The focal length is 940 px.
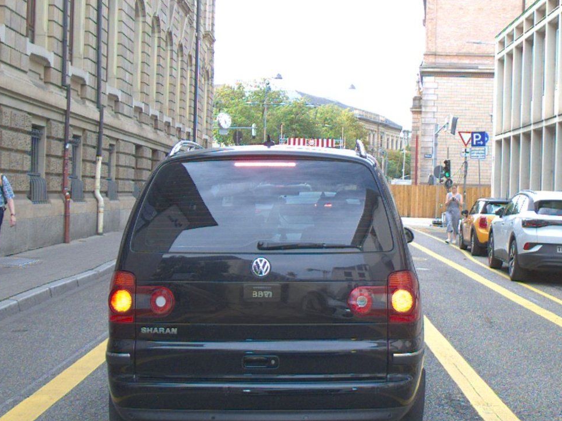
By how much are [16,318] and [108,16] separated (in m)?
16.9

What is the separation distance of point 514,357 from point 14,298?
6.67 metres

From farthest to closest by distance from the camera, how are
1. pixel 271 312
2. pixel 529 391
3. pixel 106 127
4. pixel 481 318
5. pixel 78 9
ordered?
pixel 106 127 > pixel 78 9 > pixel 481 318 > pixel 529 391 > pixel 271 312

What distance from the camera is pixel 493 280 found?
16599 millimetres

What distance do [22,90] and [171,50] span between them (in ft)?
71.1

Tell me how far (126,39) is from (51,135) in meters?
9.23

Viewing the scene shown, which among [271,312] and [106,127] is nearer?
[271,312]

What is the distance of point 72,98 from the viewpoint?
74.7ft

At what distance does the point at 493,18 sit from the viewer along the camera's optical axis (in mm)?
63567

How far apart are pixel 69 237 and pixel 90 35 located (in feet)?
18.6

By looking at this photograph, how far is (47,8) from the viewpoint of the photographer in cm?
2131

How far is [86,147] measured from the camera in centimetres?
2475

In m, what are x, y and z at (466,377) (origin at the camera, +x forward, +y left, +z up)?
(7.72, -1.54, -1.32)

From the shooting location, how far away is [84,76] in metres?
23.8

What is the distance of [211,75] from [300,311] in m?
48.7

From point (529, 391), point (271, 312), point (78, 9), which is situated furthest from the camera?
point (78, 9)

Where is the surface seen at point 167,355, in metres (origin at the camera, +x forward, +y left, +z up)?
(4.71, 0.56, -0.69)

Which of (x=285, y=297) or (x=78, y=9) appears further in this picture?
(x=78, y=9)

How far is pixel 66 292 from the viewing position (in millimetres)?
14405

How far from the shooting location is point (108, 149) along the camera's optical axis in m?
27.3

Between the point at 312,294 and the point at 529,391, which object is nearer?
the point at 312,294

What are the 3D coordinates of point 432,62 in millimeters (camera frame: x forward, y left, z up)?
(63994, -10485, 9775)

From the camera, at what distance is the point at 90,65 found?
24968 millimetres
